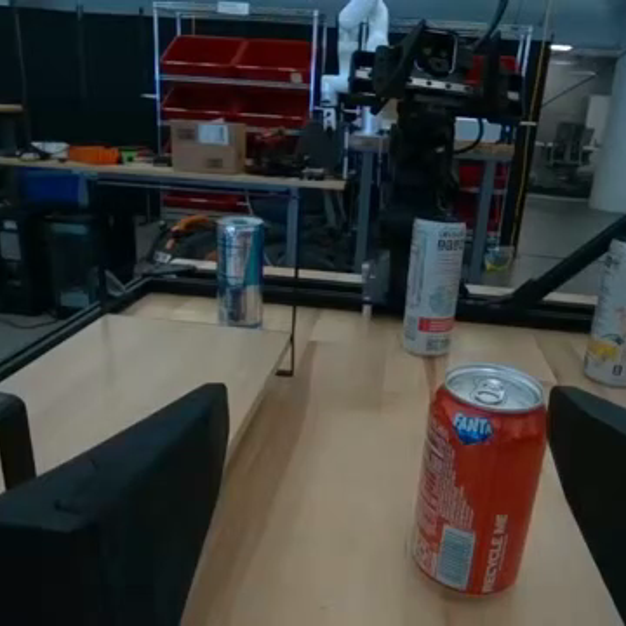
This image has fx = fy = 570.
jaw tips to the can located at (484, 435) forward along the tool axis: 5.9 inches
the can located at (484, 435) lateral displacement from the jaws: right by 2.2 inches
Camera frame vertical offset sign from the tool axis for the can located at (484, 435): down
